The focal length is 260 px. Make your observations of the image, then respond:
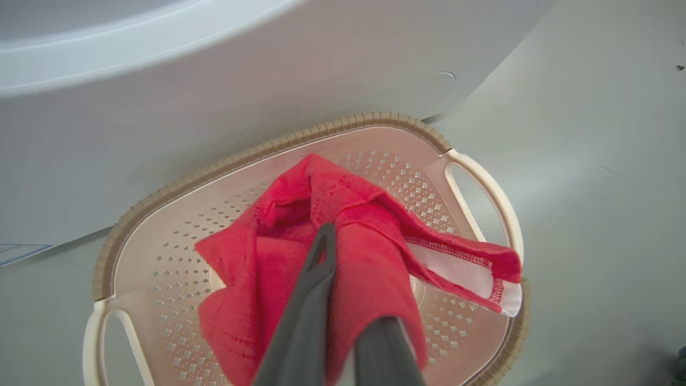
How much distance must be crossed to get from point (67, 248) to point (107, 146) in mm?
154

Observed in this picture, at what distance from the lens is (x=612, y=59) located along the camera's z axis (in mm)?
438

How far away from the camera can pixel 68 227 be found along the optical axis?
207 millimetres

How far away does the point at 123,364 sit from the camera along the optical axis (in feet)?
0.791

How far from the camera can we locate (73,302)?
0.232m

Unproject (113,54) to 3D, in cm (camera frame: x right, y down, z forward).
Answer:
(-11.2, -7.5, 12.2)

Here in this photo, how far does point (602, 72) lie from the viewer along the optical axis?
431mm

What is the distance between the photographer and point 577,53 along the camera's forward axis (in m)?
0.432

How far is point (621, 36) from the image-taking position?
45.1 centimetres

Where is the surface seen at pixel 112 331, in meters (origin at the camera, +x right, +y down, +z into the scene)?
(-0.223, 0.120, 0.245)

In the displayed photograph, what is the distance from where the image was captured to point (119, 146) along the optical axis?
163 mm

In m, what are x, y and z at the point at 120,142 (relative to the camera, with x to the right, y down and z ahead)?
(-0.140, -0.041, 0.161)

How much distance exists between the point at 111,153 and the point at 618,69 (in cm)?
72.0

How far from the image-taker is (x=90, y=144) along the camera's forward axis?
151mm
